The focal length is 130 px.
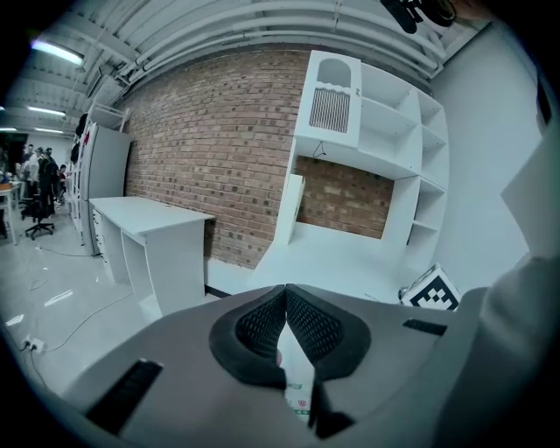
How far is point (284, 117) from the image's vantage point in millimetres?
803

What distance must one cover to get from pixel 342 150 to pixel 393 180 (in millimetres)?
566

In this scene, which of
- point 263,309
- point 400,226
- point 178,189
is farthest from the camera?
point 178,189

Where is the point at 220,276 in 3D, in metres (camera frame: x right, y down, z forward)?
(-0.537, 0.469, 1.051)

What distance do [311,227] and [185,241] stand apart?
2.605 feet

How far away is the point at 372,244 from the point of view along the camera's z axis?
779mm

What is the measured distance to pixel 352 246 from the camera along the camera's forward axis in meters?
0.782

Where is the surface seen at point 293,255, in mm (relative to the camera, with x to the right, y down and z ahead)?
(47, 128, 508)

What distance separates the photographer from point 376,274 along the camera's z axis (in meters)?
0.437

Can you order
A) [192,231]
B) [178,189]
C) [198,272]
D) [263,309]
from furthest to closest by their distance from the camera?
[178,189]
[198,272]
[192,231]
[263,309]

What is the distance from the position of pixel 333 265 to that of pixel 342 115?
67.6 cm

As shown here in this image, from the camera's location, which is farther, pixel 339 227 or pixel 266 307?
pixel 339 227

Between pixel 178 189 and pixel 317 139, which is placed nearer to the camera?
pixel 317 139

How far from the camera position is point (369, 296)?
0.304m

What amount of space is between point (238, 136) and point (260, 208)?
0.579m

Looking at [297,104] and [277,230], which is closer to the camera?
[277,230]

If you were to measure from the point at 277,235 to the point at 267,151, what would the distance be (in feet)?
2.031

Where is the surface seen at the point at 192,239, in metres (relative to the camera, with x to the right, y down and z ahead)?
(-0.586, 0.111, 0.777)

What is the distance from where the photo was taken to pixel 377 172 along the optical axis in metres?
0.714

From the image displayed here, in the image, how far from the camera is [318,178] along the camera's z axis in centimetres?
85.1

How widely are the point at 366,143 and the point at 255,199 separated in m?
0.848

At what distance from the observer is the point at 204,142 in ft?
2.927

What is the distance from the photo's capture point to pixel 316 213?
2.921 ft
